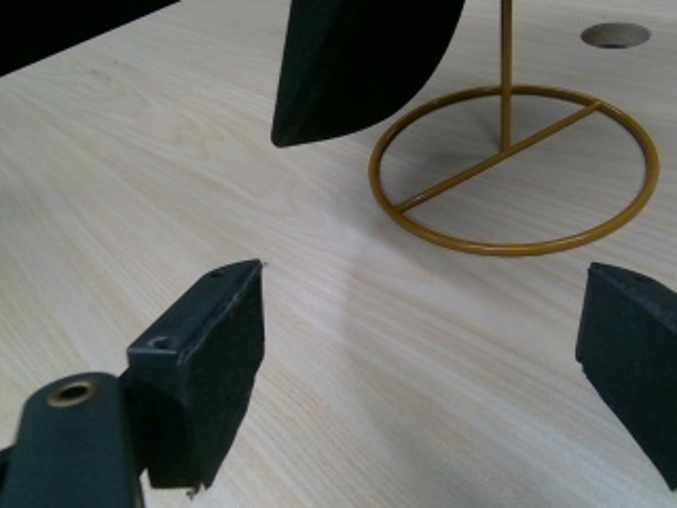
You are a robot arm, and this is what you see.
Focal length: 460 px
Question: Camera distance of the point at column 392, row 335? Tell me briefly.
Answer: Looking through the camera, the point at column 392, row 335 is about 19.8 cm away.

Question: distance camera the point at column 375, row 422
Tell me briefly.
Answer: Along the camera's viewing axis, the point at column 375, row 422 is 17.3 cm out.

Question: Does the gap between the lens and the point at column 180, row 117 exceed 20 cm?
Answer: yes

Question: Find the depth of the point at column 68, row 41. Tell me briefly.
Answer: The camera is separated from the point at column 68, row 41 by 62.1 cm.

